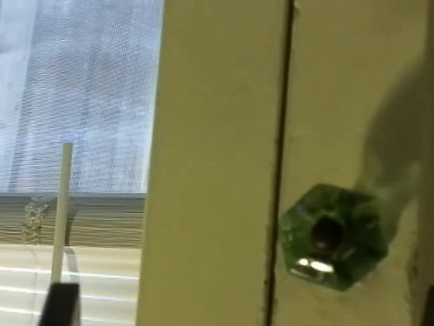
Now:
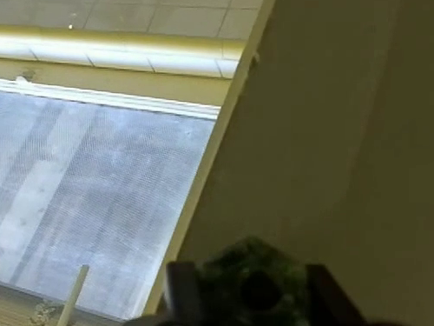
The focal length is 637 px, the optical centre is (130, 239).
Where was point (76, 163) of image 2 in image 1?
[24, 29]
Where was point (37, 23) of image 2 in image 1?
out of view
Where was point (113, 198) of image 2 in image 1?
[78, 57]
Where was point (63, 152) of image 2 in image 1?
[4, 20]
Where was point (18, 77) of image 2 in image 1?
out of view
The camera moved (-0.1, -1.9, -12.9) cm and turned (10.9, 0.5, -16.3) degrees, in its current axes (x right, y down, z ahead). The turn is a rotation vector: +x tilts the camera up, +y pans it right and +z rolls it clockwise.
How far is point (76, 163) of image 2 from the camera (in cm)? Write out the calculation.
Match in image 1: (24, 29)
Lens distortion: small
Corrected for the turn = (24, 29) rotated by (-10.9, -0.5, 16.3) degrees = (67, 134)
Parallax in y = 134 - 163 = -29 px
Pixels from centre = 134 - 239 = -105 px
Depth = (focal length × move down - pixels from centre × move ahead) / parallax = (637 × (-1.9) - (-105) × (-12.9)) / (-29) = (-1210.3 - 1354.5) / (-29) = -2564.8 / (-29) = 88.4 cm
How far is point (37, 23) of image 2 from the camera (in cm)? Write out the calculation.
Match in image 1: out of view, so can't triangulate
Estimated depth ≈ 88.7 cm
